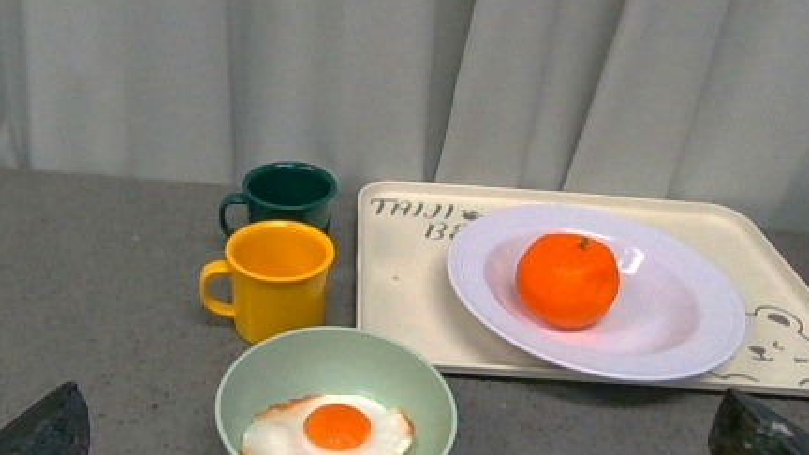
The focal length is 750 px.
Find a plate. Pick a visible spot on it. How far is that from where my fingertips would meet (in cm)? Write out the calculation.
Where the fingertips would meet: at (400, 410), depth ≈ 10.2 cm
Plate: at (673, 324), depth ≈ 58.2 cm
Forward = object depth - fingertip depth = 58.2 - 10.2 = 48.0 cm
Right of the fingertips ≈ 26.2 cm
Down from the fingertips ≈ 2.0 cm
Straight-line distance = √(forward² + right² + down²) = √(48.0² + 26.2² + 2.0²) = 54.7 cm
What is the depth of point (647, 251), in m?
0.655
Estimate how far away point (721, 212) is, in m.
0.720
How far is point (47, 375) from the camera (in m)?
0.506
